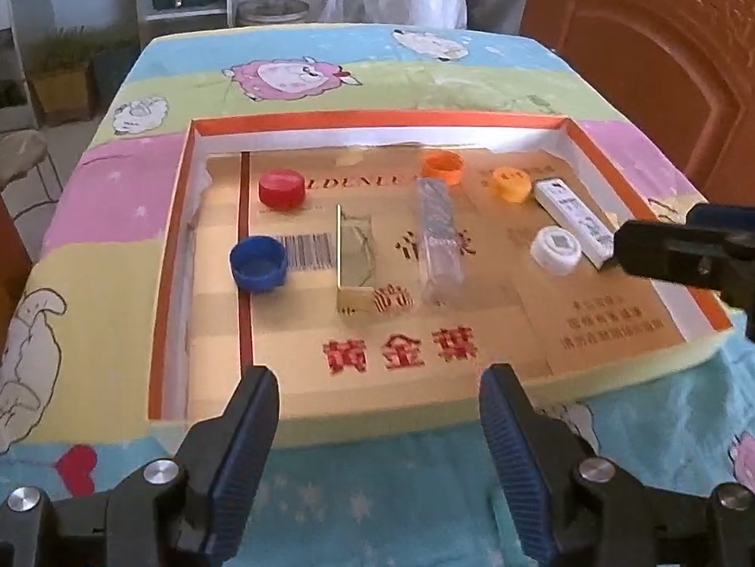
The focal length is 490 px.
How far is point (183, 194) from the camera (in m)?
0.273
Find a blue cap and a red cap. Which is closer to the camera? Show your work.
Blue cap: at (257, 262), depth ~ 25.3 cm
Red cap: at (283, 191), depth ~ 29.3 cm
Compare the depths: 25.3 < 29.3
Closer: blue cap
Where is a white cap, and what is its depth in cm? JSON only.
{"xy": [556, 248], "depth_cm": 27.8}
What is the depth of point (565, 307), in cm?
26.4
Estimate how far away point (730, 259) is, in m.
0.108
